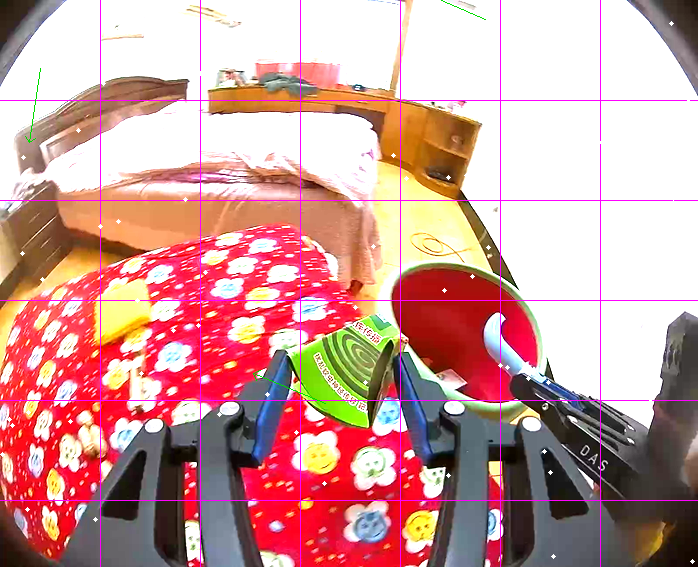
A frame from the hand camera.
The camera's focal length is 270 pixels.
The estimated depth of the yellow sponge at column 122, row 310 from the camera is 23.1 cm.
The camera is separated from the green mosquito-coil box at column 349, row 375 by 11.8 cm.
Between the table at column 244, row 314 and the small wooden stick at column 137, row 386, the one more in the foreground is the small wooden stick.
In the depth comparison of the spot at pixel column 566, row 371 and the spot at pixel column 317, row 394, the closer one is the spot at pixel column 317, row 394.
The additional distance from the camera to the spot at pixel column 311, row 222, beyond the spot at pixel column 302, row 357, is 72.6 cm.
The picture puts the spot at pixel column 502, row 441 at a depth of 6.4 cm.
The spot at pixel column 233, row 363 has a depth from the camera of 23.7 cm.
